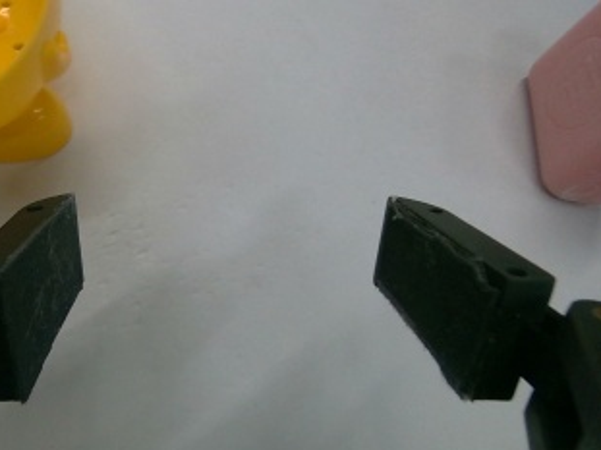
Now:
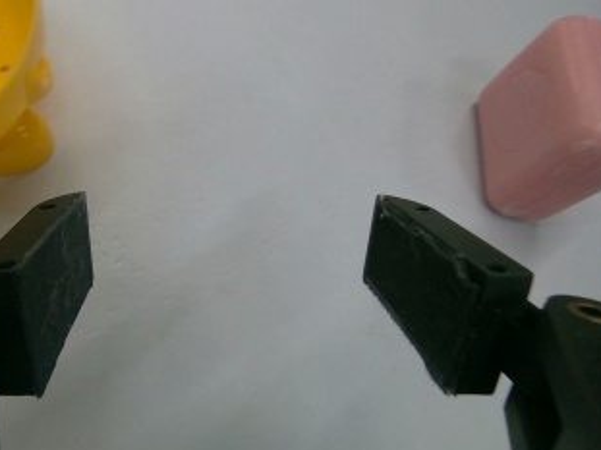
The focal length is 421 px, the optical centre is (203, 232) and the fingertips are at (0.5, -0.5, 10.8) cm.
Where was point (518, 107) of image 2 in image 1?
[583, 78]
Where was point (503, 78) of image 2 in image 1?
[563, 47]
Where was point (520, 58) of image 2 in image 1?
[581, 25]
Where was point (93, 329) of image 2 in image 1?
[118, 324]
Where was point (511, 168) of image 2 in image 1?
[570, 148]
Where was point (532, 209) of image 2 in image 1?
[594, 193]
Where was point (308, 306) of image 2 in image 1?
[346, 299]
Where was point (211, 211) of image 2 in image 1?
[241, 198]
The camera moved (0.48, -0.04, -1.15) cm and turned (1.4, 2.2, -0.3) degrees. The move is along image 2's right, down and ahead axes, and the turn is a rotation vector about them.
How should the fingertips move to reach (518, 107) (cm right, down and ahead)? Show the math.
In image 1: (583, 78)
Lens distortion: small
Without the rotation = (583, 78) rotated by (-1.4, -2.2, 0.3) degrees = (552, 96)
Disparity in x = 552 - 518 = 34 px
Pixels from centre = 552 - 203 = 349 px
Depth = (focal length × move right - pixels from centre × move ahead) / disparity = (421 × 0.48 - 349 × (-1.15)) / 34 = (202.08 - (-401.35)) / 34 = 603.43 / 34 = 17.7 cm
Right of the camera ≈ 13.4 cm
Down from the camera ≈ -5.3 cm
From the fingertips = (right, down, depth) - fingertips = (13.4, -5.3, 17.7) - (0.5, -0.5, 10.8) = (12.9, -4.8, 6.9) cm
Is that point where the fingertips would close? no
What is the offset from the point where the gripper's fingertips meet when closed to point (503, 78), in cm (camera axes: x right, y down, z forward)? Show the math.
In image 1: (563, 47)
Lens distortion: small
Without the rotation = (563, 47) rotated by (-1.4, -2.2, 0.3) degrees = (533, 66)
Disparity in x = 533 - 503 = 30 px
Pixels from centre = 533 - 203 = 330 px
Depth = (focal length × move right - pixels from centre × move ahead) / disparity = (421 × 0.48 - 330 × (-1.15)) / 30 = (202.08 - (-379.5)) / 30 = 581.58 / 30 = 19.4 cm
Right of the camera ≈ 14.0 cm
Down from the camera ≈ -7.2 cm
From the fingertips = (right, down, depth) - fingertips = (14.0, -7.2, 19.4) - (0.5, -0.5, 10.8) = (13.5, -6.7, 8.6) cm
Is that point where the fingertips would close? no
